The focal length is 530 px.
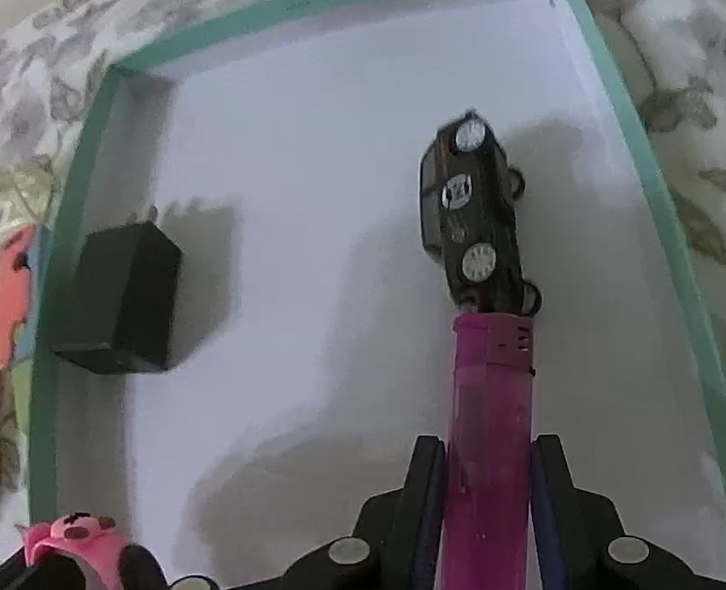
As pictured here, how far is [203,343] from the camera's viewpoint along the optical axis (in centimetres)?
19.1

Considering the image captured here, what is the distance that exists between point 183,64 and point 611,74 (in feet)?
0.68

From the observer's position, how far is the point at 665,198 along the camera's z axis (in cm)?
13.5

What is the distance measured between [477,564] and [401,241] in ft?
0.37

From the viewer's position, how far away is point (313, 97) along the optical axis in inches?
8.80

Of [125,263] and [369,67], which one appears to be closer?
[125,263]

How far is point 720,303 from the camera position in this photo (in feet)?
0.48

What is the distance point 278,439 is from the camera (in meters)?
0.17

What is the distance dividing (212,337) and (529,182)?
5.09 inches

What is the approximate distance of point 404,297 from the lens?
17.6 cm

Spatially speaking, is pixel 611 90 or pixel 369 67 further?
pixel 369 67

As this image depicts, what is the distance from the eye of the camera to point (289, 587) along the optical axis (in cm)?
7.2

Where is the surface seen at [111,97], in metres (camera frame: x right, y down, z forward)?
(-0.137, -0.102, 0.241)

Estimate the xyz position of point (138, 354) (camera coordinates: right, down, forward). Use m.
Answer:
(-0.081, 0.020, 0.176)

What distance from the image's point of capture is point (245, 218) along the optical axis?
8.17 inches

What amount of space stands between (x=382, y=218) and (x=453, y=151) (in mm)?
43

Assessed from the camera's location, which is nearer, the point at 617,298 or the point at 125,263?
the point at 617,298

